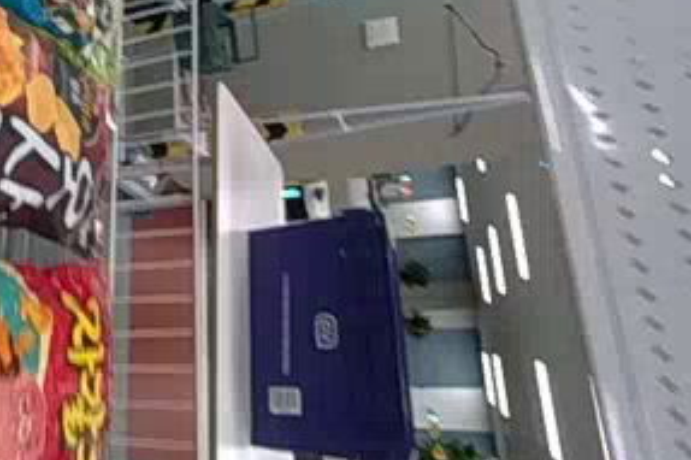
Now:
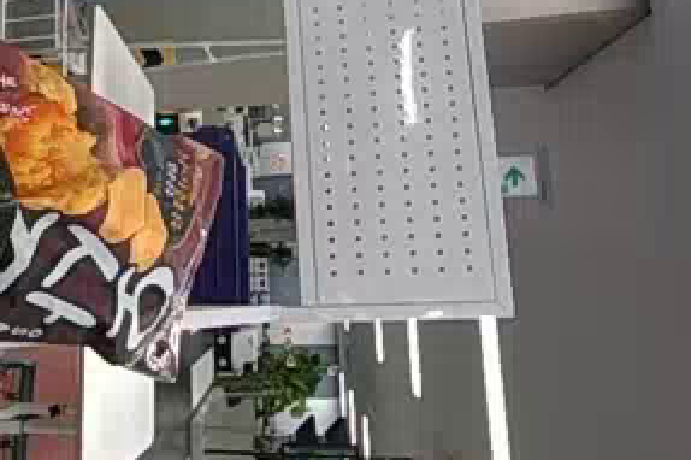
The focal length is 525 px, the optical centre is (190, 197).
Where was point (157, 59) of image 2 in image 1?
[281, 131]
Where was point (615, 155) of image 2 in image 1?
out of view
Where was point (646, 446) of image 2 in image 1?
out of view
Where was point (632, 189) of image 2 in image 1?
out of view
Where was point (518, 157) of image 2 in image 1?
out of view
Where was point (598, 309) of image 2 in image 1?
out of view
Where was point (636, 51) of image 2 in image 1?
out of view
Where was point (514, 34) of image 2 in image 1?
out of view
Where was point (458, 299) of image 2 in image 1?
out of view
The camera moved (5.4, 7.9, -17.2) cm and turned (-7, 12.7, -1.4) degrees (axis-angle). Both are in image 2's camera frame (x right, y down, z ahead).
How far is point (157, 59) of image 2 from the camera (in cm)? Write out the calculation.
Match in image 1: (281, 131)
Lens distortion: small
Corrected for the turn = (281, 131) rotated by (7, -12.7, 1.4) degrees = (167, 67)
Shift in x = 167 - 157 = 10 px
Pixels from centre = 167 - 190 = -23 px
Depth = (focal length * move right - pixels from centre * move ahead) / shift = (525 * 5.4 - (-23) * (-17.2)) / 10 = (2835 - 395.6) / 10 = 2439.4 / 10 = 243.9 cm
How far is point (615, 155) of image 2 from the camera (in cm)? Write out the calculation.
Match in image 1: out of view, so can't triangulate
Estimated depth ≈ 227.0 cm
